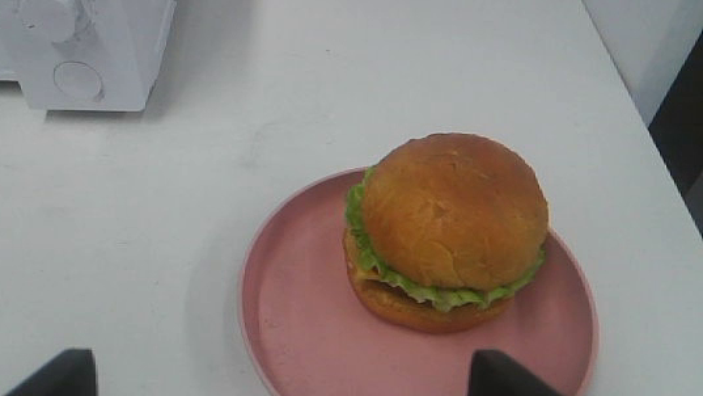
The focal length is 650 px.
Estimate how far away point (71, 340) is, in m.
0.400
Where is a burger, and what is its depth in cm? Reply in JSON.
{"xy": [448, 217], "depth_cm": 33.8}
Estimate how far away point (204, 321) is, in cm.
40.7
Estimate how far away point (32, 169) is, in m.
0.499
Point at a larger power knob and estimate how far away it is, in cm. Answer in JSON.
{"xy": [53, 13], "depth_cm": 43.4}
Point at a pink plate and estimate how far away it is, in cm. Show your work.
Location: (378, 387)
Endpoints: (243, 276), (583, 387)
Span in the image = sqrt((583 - 243)^2 + (387 - 276)^2) = 358 px
Physical span: about 19.9 cm
Depth = focal length * physical span / span in the image = 650 * 19.9 / 358 = 36.1 cm
